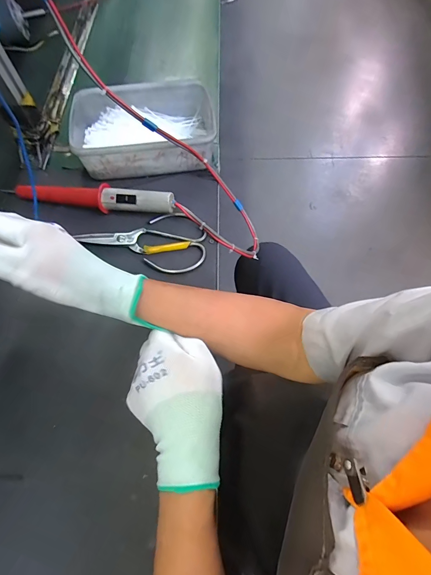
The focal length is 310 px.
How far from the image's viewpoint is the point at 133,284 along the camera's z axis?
0.29 metres

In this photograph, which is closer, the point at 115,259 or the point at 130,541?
the point at 130,541

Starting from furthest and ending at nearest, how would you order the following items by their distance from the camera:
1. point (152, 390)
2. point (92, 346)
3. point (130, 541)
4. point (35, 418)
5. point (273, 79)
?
point (273, 79) → point (92, 346) → point (35, 418) → point (130, 541) → point (152, 390)

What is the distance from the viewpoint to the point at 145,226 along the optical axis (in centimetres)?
47.1

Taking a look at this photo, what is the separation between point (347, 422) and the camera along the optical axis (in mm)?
238

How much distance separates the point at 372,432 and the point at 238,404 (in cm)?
30.3

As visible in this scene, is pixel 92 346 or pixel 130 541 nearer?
pixel 130 541

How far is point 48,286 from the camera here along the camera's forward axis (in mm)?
264

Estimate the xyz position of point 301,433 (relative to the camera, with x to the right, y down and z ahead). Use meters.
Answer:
(0.112, 0.189, 0.401)

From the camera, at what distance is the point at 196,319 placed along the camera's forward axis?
1.034 feet

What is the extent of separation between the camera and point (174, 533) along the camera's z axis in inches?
9.61

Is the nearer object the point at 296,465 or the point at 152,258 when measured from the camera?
the point at 296,465

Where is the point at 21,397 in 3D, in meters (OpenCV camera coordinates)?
(-0.234, 0.132, 0.374)

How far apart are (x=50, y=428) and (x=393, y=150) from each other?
71.50 inches

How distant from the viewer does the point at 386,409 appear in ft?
0.69

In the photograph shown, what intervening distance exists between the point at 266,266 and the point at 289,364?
0.31 m

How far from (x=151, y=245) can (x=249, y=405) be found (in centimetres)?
28.9

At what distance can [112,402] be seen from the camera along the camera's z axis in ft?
1.28

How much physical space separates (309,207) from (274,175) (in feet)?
0.72

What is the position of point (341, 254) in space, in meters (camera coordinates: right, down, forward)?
(0.548, -0.142, 1.349)

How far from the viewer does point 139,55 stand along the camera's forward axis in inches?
25.96

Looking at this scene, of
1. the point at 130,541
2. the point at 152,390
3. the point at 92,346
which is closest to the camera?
the point at 152,390

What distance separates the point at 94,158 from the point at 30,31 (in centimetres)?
50.2
